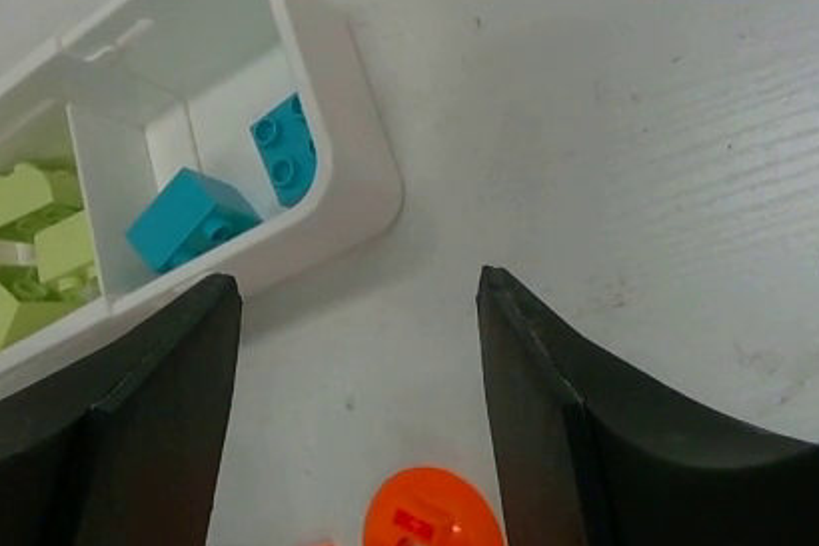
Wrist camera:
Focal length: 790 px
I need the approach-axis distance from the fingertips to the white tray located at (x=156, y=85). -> 13.7 centimetres
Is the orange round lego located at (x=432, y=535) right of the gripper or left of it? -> right
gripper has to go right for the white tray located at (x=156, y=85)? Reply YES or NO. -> NO
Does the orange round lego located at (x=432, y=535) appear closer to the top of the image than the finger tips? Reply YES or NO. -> NO
